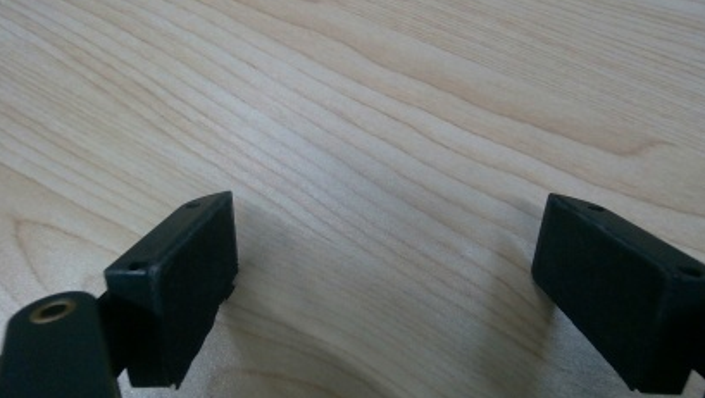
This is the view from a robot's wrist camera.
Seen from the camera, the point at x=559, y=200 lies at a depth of 8.3 cm.
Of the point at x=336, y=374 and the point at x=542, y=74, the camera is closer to the point at x=336, y=374.
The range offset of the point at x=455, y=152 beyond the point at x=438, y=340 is 2.5 cm.
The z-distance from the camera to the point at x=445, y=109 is 12.8 cm.
